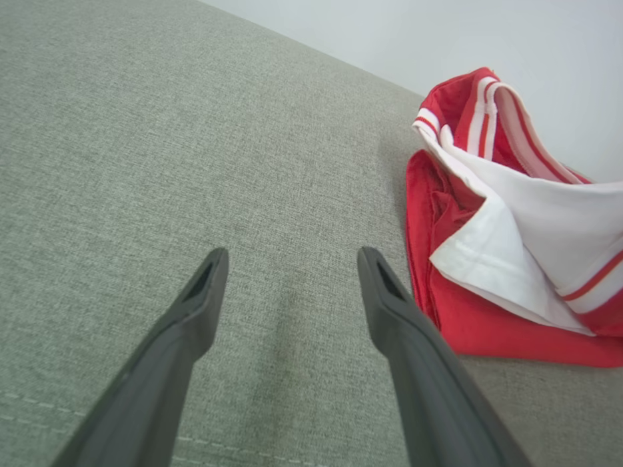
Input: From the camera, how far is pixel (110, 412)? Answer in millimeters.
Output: about 55 mm
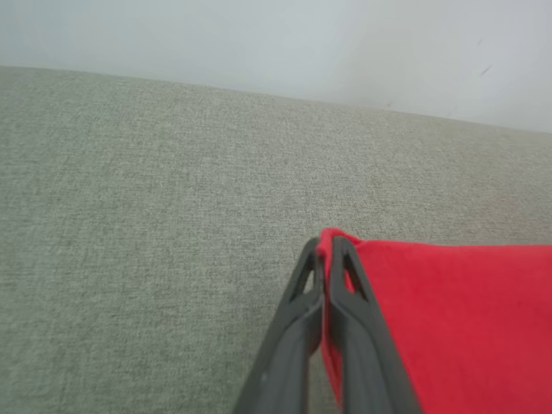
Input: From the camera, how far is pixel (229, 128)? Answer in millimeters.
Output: about 230 mm
